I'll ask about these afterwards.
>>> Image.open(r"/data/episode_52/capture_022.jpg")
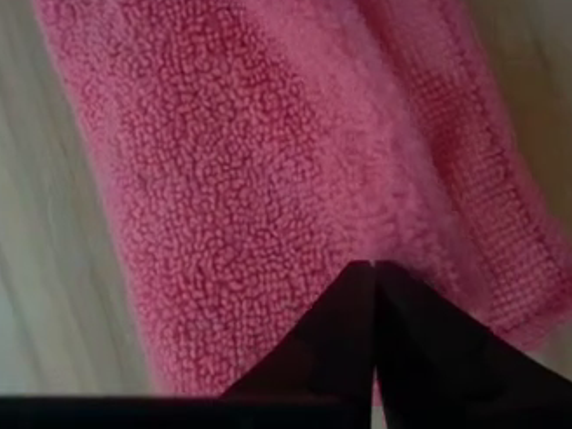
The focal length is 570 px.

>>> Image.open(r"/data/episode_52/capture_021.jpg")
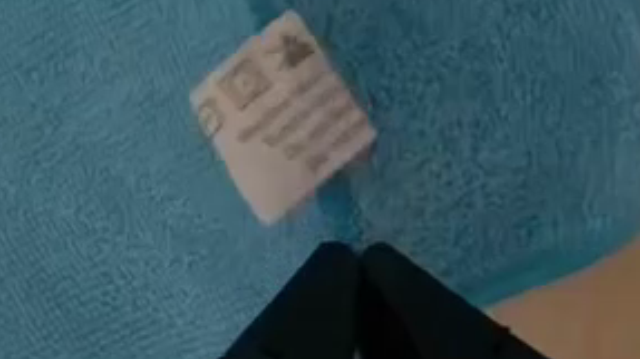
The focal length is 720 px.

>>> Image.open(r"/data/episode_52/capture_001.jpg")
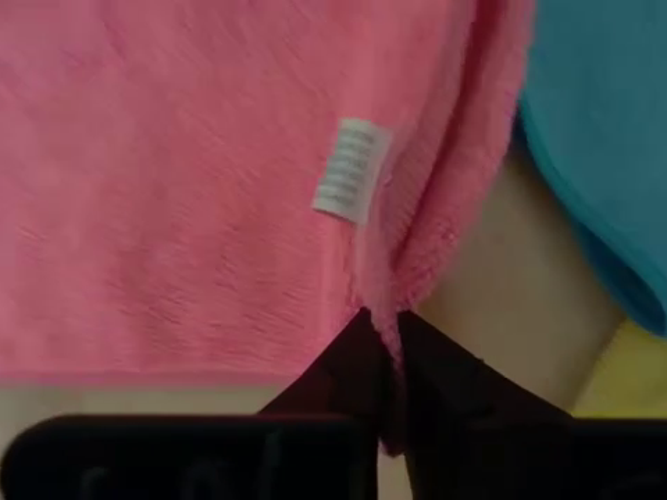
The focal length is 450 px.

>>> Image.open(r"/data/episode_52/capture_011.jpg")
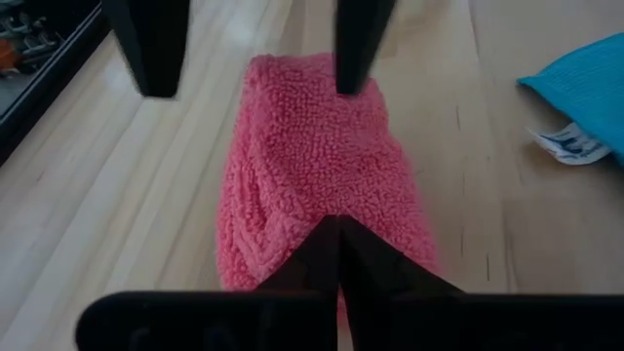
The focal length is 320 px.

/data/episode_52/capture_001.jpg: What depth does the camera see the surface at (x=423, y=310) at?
Estimated at 0.144m.
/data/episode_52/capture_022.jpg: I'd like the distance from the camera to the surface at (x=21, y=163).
0.189m from the camera.
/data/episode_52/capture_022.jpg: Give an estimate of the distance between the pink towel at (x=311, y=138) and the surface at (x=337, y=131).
Estimated: 0.007m.
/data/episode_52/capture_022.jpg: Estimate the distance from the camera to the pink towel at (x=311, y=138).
I'd estimate 0.123m.
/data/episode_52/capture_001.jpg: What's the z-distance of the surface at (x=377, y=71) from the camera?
It's roughly 0.132m from the lens.
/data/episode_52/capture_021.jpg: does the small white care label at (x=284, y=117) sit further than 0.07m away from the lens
yes
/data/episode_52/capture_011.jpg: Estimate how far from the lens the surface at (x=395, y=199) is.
It's roughly 0.119m from the lens.
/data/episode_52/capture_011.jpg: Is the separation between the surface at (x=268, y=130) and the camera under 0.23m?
yes
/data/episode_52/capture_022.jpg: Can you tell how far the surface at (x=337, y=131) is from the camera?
I'd say 0.119m.
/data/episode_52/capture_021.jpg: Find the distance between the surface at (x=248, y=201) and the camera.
It's 0.133m away.
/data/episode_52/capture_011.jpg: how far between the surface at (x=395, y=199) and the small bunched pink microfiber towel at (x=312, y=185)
0.032m
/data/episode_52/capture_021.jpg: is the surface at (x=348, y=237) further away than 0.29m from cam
no
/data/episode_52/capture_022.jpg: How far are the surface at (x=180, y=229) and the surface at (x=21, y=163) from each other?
Estimated: 0.086m.
